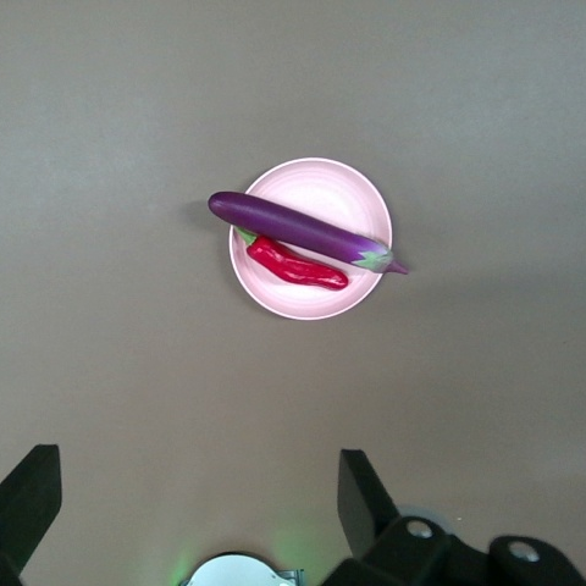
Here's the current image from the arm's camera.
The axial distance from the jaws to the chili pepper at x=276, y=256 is 40.9cm.
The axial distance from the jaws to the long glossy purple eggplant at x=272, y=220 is 38.5cm.
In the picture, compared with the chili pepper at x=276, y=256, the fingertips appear lower.
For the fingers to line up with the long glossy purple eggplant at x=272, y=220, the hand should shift 5.9cm right.
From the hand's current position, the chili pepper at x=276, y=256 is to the right.
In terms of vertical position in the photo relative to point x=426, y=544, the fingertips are further up.
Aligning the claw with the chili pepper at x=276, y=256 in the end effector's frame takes 6.5cm right and 7.6cm up.
